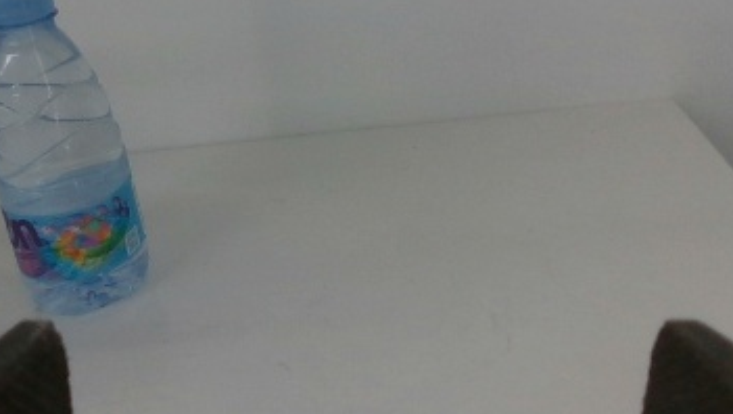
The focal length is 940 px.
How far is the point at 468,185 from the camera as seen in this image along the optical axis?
0.564 m

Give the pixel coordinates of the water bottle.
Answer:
[63,162]

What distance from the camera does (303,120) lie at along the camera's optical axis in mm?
649

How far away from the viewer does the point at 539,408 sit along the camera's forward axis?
39.4 centimetres

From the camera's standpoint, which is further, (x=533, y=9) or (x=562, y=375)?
(x=533, y=9)

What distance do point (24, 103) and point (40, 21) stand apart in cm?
3.9

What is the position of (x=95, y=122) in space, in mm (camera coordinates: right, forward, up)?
(-131, 447, 41)

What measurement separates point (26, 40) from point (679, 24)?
0.414 meters

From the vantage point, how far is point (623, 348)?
0.425 meters

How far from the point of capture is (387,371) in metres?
0.420

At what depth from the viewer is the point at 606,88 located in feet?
2.113

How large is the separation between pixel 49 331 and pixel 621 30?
1.860ft

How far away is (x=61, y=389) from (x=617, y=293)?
1.248ft

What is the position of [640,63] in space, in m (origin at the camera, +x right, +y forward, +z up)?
(0.181, 0.635, 0.095)

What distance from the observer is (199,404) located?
40.7cm

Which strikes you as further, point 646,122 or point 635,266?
point 646,122

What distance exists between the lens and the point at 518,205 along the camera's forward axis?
0.538 meters

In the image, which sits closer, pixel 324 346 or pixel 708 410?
pixel 708 410
